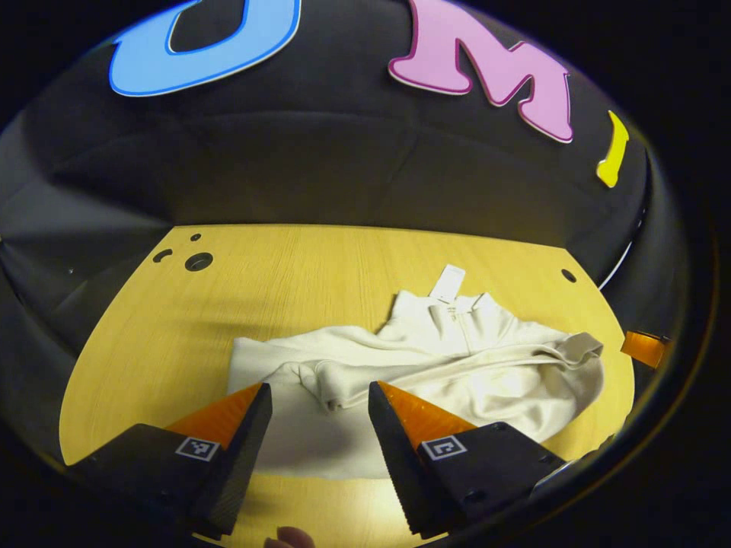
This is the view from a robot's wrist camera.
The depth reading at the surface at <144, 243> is 369 mm.
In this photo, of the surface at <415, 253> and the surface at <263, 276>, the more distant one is the surface at <415, 253>.
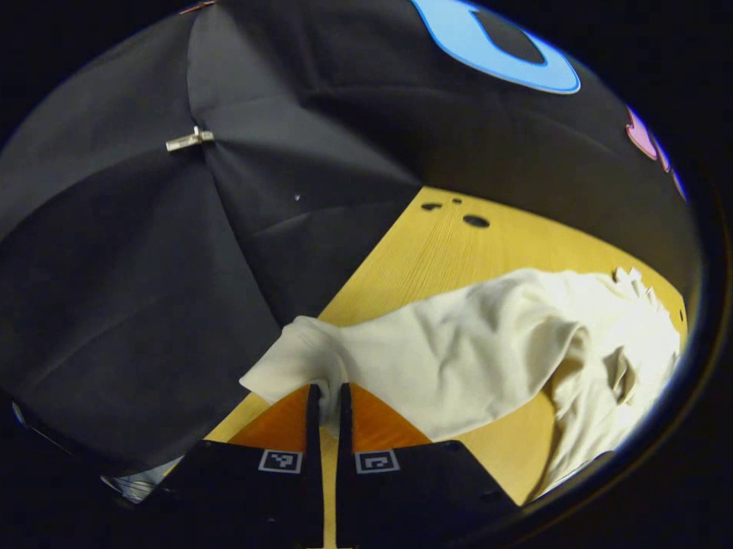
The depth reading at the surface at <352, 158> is 508 mm.
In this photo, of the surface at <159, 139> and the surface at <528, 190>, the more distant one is the surface at <528, 190>.
